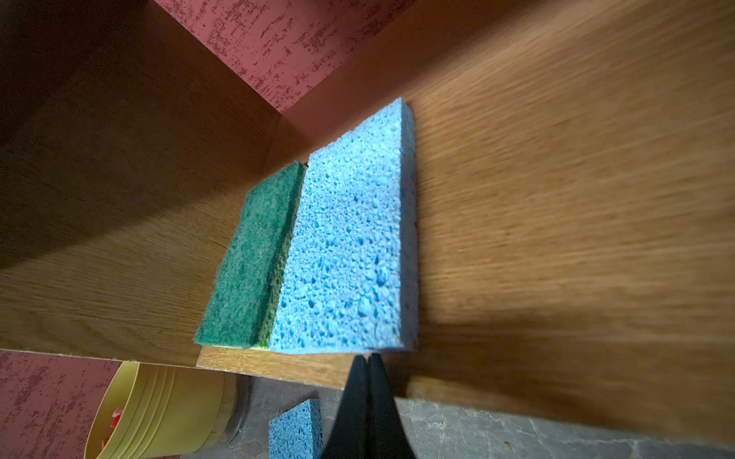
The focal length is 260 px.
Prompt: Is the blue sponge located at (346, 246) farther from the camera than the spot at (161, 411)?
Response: No.

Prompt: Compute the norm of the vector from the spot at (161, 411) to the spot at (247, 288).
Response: Approximately 30.1 cm.

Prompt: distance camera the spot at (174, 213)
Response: Approximately 20.5 cm.

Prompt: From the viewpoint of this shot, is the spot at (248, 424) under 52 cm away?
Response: Yes.

